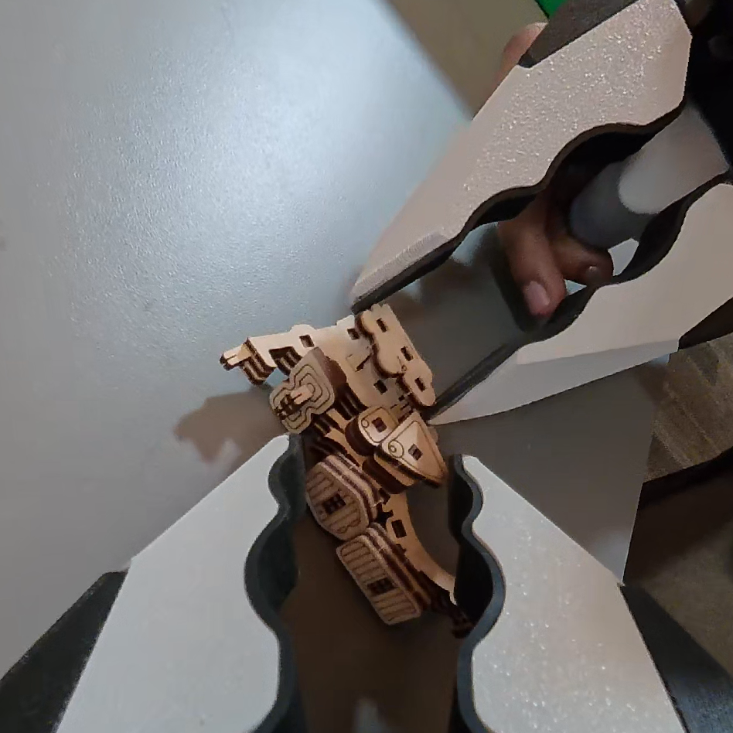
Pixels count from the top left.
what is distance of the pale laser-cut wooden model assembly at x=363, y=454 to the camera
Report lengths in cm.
14.5 centimeters
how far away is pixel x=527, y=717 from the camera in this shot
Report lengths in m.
0.064 meters
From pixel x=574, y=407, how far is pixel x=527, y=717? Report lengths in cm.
19.5 centimeters
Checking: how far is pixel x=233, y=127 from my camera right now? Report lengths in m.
0.199 meters
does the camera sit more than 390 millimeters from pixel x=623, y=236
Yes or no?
no
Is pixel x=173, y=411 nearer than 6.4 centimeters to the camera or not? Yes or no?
no
